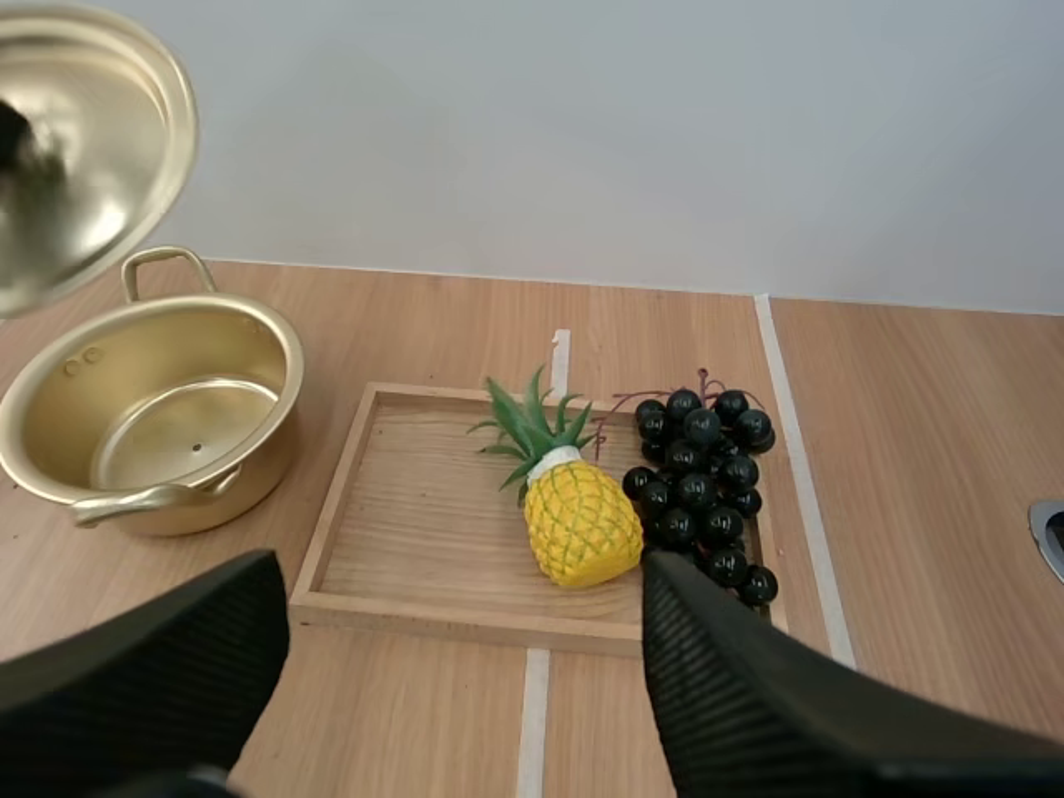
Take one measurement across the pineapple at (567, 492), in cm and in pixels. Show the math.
Actual size: about 11.7 cm
Opposite edges: (524, 398), (607, 579)
Size in pixels = sqrt((607 - 524)^2 + (579 - 398)^2) = 199 px
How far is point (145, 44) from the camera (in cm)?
28.2
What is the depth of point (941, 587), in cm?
37.4
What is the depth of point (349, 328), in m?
0.51
